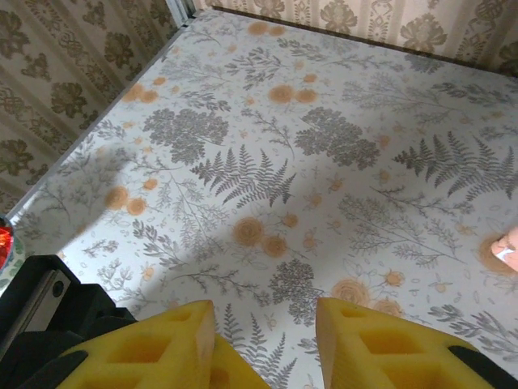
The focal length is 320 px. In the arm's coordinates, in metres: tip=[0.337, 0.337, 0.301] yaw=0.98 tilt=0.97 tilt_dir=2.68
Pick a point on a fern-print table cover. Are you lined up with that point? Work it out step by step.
Fern-print table cover: pixel (281, 166)
Where the gripper would land if it went straight down: (312, 357)
Gap right in the image ≈ -0.022 m
Gap up in the image ≈ 0.244 m
Image right, in the arm's axes = (cos(yaw), sin(yaw)) = (cos(0.98), sin(0.98)) = (0.557, 0.830)
Image up, in the arm's axes = (-sin(yaw), cos(yaw)) = (-0.830, 0.557)
Move = gap right × image right + gap up × image up = -0.022 × (0.557, 0.830) + 0.244 × (-0.830, 0.557) = (-0.215, 0.118) m
Target = tip + move = (0.337, 0.337) + (-0.215, 0.118) = (0.122, 0.455) m
Length of the move = √((-0.215)² + 0.118²) = 0.245 m
Lined up (within 0.02 m)? 0.245 ≥ 0.02, so no
